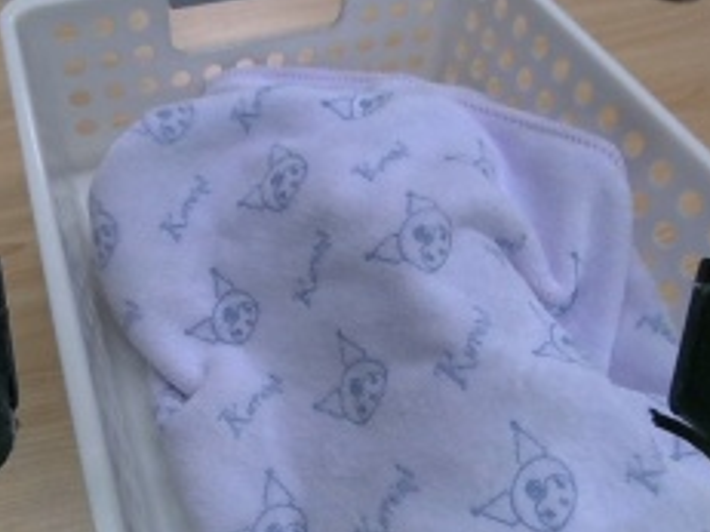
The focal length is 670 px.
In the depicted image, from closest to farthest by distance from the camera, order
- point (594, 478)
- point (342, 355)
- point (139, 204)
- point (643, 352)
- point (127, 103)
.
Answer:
1. point (594, 478)
2. point (342, 355)
3. point (139, 204)
4. point (643, 352)
5. point (127, 103)

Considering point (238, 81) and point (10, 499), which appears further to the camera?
point (238, 81)

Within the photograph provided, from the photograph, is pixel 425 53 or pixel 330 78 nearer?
pixel 330 78

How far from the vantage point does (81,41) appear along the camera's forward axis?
0.256m

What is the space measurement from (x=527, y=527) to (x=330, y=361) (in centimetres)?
7.3

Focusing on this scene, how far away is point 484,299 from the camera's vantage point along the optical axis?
0.675 feet

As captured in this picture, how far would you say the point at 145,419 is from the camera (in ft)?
0.749

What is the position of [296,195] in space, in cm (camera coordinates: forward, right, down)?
(22.9, -2.1, -2.4)

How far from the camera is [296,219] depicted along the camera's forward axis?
0.744 feet

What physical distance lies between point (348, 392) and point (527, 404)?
0.170ft

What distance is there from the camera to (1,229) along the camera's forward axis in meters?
0.272

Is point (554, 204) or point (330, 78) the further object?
point (330, 78)

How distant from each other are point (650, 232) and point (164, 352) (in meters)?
0.180

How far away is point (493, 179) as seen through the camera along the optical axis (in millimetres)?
242

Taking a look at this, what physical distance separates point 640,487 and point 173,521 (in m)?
0.140

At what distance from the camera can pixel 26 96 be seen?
206 mm

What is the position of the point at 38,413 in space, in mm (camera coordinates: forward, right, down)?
(227, -114, 53)

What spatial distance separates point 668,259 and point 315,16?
23.6 cm

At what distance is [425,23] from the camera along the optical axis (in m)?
0.327

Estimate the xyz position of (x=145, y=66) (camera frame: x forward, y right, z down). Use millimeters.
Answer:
(277, -90, -86)

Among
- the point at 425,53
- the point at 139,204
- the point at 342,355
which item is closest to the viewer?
the point at 342,355

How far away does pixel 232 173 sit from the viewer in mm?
247
